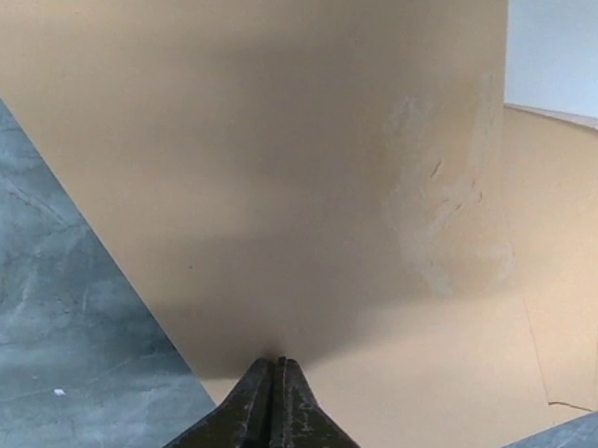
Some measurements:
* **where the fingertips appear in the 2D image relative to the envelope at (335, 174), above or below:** below
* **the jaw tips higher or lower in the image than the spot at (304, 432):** higher
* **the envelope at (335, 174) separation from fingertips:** 6 cm
